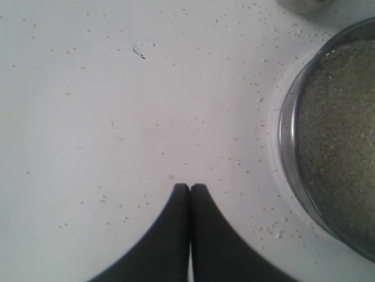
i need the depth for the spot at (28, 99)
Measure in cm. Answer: Roughly 25.8 centimeters
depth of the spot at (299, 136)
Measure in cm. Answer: Roughly 27.0 centimeters
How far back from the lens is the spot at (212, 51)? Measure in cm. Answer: Roughly 28.0 centimeters
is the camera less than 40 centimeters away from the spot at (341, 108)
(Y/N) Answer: Y
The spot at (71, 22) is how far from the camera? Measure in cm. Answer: Roughly 27.2 centimeters
